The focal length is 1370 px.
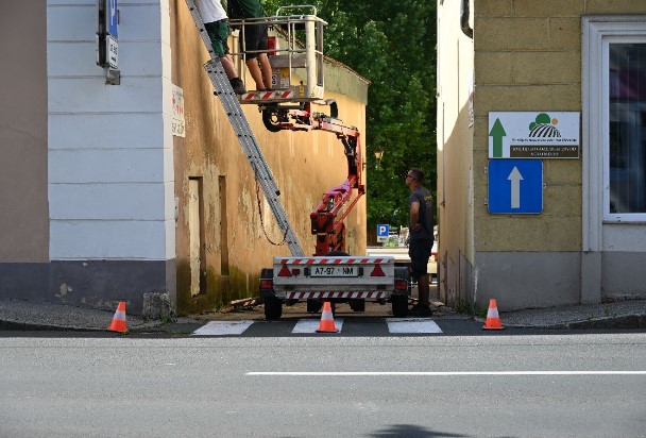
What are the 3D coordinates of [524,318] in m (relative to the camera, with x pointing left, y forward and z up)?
(-2.28, 15.52, -1.12)

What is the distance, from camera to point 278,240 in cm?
2702

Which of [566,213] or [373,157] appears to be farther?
[373,157]

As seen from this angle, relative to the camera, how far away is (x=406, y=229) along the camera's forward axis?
63188 millimetres

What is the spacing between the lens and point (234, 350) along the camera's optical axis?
1257cm

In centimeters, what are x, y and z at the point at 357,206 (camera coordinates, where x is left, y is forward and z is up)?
(-88, 3491, 31)

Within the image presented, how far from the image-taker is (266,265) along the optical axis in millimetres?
25875

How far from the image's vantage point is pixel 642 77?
16547 mm

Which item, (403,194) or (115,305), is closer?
(115,305)

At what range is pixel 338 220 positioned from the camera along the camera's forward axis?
2288cm

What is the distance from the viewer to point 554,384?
1003cm

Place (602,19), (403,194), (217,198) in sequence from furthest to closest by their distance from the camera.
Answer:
(403,194), (217,198), (602,19)

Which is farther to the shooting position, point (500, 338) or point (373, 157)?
point (373, 157)

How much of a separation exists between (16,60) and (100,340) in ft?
15.4

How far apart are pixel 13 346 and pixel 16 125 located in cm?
461

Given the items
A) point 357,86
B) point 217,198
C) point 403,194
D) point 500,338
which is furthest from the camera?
point 403,194

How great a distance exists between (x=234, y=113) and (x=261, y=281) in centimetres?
271

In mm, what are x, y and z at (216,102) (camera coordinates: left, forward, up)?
(1601, 20578, 1745)

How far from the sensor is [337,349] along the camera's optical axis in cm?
1261

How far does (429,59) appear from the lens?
52.9 metres

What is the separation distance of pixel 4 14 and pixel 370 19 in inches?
1421

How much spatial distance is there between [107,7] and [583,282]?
6.47 metres

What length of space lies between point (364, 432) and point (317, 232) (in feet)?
46.8
